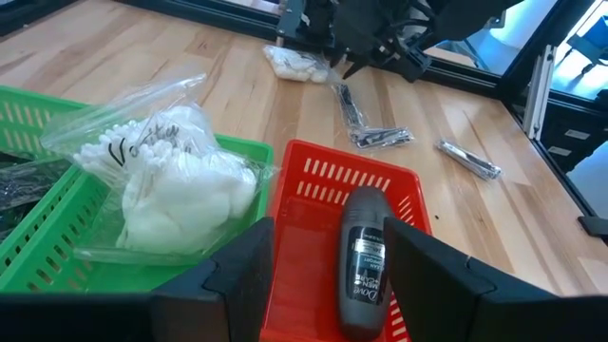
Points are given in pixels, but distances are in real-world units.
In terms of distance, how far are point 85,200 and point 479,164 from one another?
1.310 ft

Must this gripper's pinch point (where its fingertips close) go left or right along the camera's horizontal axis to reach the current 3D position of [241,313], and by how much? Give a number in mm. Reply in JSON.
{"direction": "left", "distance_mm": 24}

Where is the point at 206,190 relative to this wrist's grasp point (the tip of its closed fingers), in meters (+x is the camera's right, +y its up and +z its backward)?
(-0.070, 0.009, -0.076)

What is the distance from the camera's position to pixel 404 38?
36.1 cm

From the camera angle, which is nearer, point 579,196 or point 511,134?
point 579,196

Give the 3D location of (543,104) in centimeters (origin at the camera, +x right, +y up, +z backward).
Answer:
(38.0, 11.0, -48.6)

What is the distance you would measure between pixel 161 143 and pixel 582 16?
2.031ft

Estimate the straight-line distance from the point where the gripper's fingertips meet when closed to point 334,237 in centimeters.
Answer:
16.1

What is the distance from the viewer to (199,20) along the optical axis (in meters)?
0.501

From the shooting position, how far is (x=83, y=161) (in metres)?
0.180

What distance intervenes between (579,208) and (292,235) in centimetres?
37.4

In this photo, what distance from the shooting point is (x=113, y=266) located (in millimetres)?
206

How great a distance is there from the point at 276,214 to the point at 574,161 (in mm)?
704

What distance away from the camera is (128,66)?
37.4 cm

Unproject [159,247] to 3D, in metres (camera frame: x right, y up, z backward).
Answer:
(-0.091, -0.046, -0.190)

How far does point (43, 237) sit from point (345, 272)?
0.177 meters

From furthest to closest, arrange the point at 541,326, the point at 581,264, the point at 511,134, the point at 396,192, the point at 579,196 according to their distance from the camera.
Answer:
the point at 511,134, the point at 579,196, the point at 581,264, the point at 396,192, the point at 541,326

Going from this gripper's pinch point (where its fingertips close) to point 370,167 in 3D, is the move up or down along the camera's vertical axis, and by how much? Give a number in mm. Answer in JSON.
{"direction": "up", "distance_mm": 24}

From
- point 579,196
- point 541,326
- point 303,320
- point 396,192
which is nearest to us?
point 541,326

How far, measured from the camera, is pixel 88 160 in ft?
0.589

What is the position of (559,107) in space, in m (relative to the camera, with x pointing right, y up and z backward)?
(0.458, 0.120, -0.551)

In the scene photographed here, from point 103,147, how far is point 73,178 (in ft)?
0.091

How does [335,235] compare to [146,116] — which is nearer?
[146,116]

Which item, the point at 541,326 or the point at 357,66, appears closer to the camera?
the point at 541,326

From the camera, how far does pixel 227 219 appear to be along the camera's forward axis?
0.668 feet

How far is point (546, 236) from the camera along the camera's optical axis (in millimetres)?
331

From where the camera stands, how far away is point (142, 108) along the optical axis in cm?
19.0
